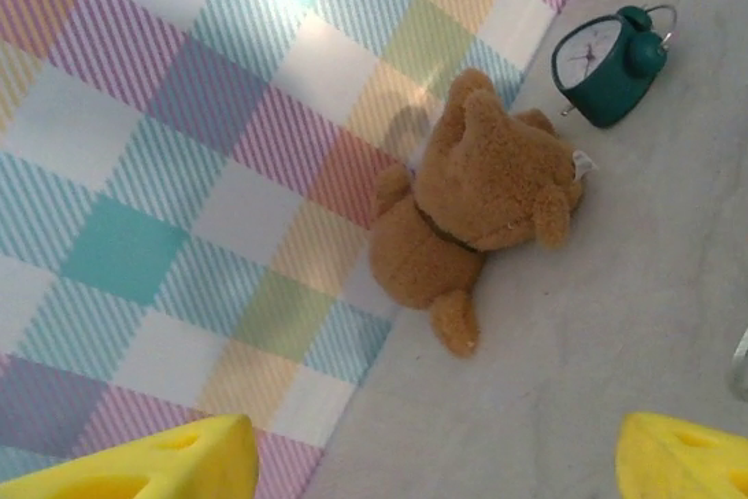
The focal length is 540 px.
For an observer opposite the camera and looking at it, does the teal alarm clock appear to the left of the brown teddy bear? -> yes
Which direction, left or right, would you tug the teal alarm clock to get it farther from the middle of the image? -> right
